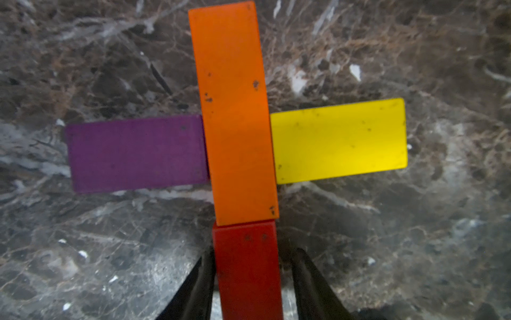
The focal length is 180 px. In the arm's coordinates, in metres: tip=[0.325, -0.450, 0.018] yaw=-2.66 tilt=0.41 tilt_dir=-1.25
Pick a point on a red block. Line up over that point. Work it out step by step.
Red block: pixel (245, 243)
Spot straight below the gripper: (251, 256)
Offset right in the image ≈ -0.004 m
Offset up in the image ≈ 0.014 m
Image right, in the arm's axes = (cos(yaw), sin(yaw)) = (cos(-2.66), sin(-2.66)) = (-0.886, -0.463)
Image up, in the arm's axes = (-sin(yaw), cos(yaw)) = (0.463, -0.886)
Move = offset right · image right + offset up · image up = -0.004 · (-0.886, -0.463) + 0.014 · (0.463, -0.886) = (0.010, -0.011) m
New position = tip + move = (0.325, -0.450) + (0.010, -0.011) = (0.335, -0.461) m
Distance to move = √(0.010² + (-0.011)²) = 0.015 m
Lined up before the move (within 0.02 m)? 0.015 < 0.02, so yes
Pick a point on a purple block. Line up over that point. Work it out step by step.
Purple block: pixel (139, 154)
Spot straight below the gripper: (251, 256)
Offset right in the image ≈ -0.049 m
Offset up in the image ≈ 0.053 m
Image right, in the arm's axes = (cos(yaw), sin(yaw)) = (cos(-2.66), sin(-2.66)) = (-0.886, -0.463)
Image up, in the arm's axes = (-sin(yaw), cos(yaw)) = (0.463, -0.886)
Move = offset right · image right + offset up · image up = -0.049 · (-0.886, -0.463) + 0.053 · (0.463, -0.886) = (0.068, -0.024) m
New position = tip + move = (0.325, -0.450) + (0.068, -0.024) = (0.393, -0.474) m
Distance to move = √(0.068² + (-0.024)²) = 0.072 m
Lined up before the move (within 0.02 m)? 0.072 ≥ 0.02, so no
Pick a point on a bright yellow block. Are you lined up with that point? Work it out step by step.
Bright yellow block: pixel (346, 139)
Spot straight below the gripper: (251, 256)
Offset right in the image ≈ 0.042 m
Offset up in the image ≈ 0.058 m
Image right, in the arm's axes = (cos(yaw), sin(yaw)) = (cos(-2.66), sin(-2.66)) = (-0.886, -0.463)
Image up, in the arm's axes = (-sin(yaw), cos(yaw)) = (0.463, -0.886)
Move = offset right · image right + offset up · image up = 0.042 · (-0.886, -0.463) + 0.058 · (0.463, -0.886) = (-0.010, -0.071) m
New position = tip + move = (0.325, -0.450) + (-0.010, -0.071) = (0.315, -0.521) m
Distance to move = √((-0.010)² + (-0.071)²) = 0.072 m
Lined up (within 0.02 m)? 0.072 ≥ 0.02, so no
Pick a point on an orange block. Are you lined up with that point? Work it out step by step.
Orange block: pixel (224, 28)
Spot straight below the gripper: (251, 256)
Offset right in the image ≈ -0.012 m
Offset up in the image ≈ 0.101 m
Image right, in the arm's axes = (cos(yaw), sin(yaw)) = (cos(-2.66), sin(-2.66)) = (-0.886, -0.463)
Image up, in the arm's axes = (-sin(yaw), cos(yaw)) = (0.463, -0.886)
Move = offset right · image right + offset up · image up = -0.012 · (-0.886, -0.463) + 0.101 · (0.463, -0.886) = (0.057, -0.084) m
New position = tip + move = (0.325, -0.450) + (0.057, -0.084) = (0.382, -0.534) m
Distance to move = √(0.057² + (-0.084)²) = 0.102 m
Lined up (within 0.02 m)? 0.102 ≥ 0.02, so no
